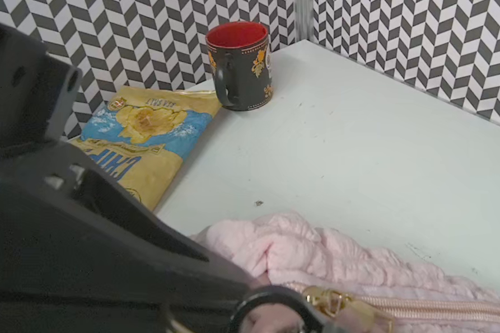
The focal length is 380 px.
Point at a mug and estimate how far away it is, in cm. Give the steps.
Location: (249, 60)
Endpoints: (212, 68), (269, 64)
Size in the image = √((269 − 212)² + (68 − 64)²) = 57 px
Physical size ≈ 8.9 cm
Distance from the camera = focal length × physical size / size in the image = 380 × 8.9 / 57 = 59.3 cm
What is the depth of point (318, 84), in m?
0.683
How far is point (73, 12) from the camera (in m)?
0.553
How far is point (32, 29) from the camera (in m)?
0.528
